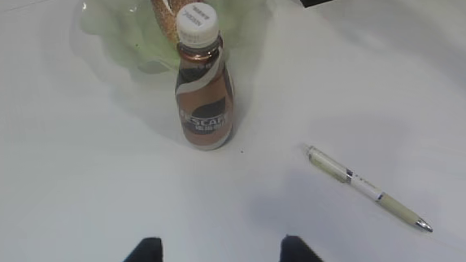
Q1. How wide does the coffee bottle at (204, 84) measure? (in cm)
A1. Roughly 4.4 centimetres.

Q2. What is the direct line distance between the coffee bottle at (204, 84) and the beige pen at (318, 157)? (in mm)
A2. Roughly 150 millimetres.

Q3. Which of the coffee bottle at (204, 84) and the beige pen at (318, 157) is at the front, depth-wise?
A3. The coffee bottle.

